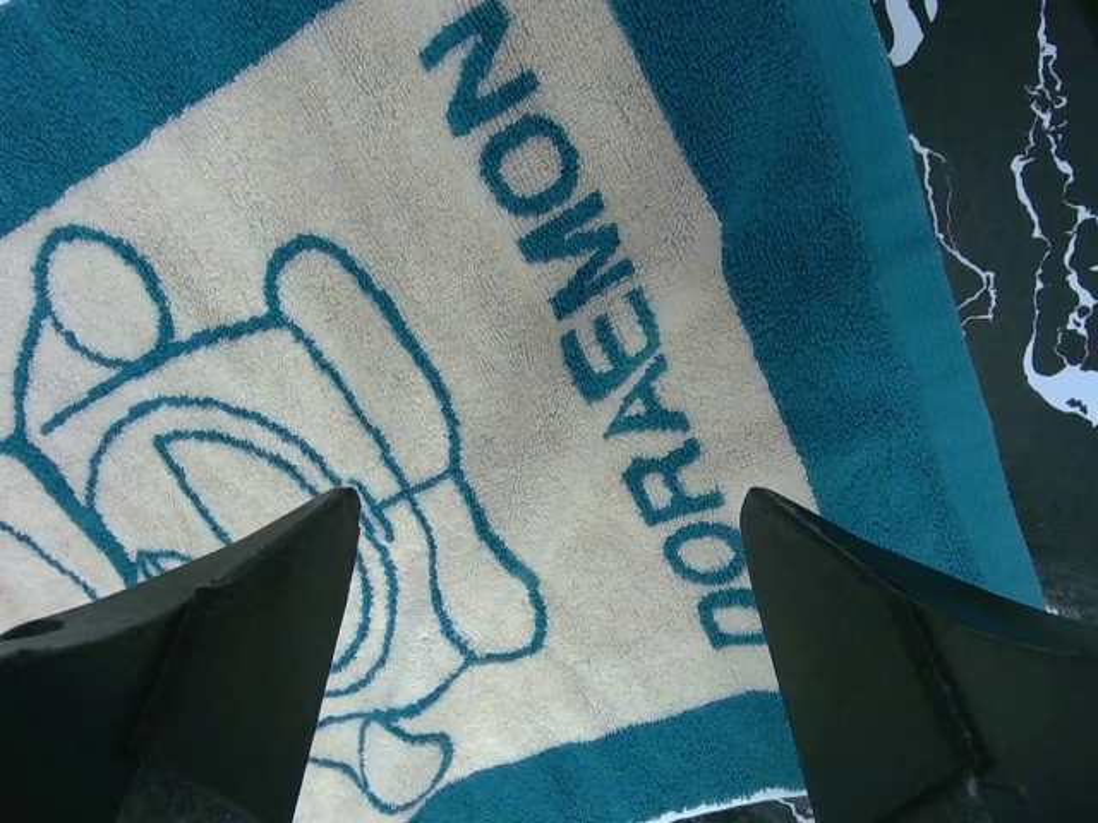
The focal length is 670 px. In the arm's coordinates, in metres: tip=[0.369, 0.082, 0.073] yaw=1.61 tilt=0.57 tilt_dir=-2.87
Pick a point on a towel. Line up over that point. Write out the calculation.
Towel: at (555, 275)
Where the gripper would land: (578, 421)
Offset right in the image: about -0.007 m
Offset up in the image: about 0.044 m
Image right, in the arm's axes = (cos(yaw), sin(yaw)) = (cos(1.61), sin(1.61)) = (-0.039, 0.999)
Image up, in the arm's axes = (-sin(yaw), cos(yaw)) = (-0.999, -0.039)
Move = offset right * image right + offset up * image up = -0.007 * (-0.039, 0.999) + 0.044 * (-0.999, -0.039) = (-0.044, -0.009) m
Goal = tip + move = (0.369, 0.082) + (-0.044, -0.009) = (0.325, 0.073) m
Length of the move = sqrt((-0.044)^2 + (-0.009)^2) = 0.045 m
Lined up already (within 0.02 m)? 0.045 >= 0.02, so no
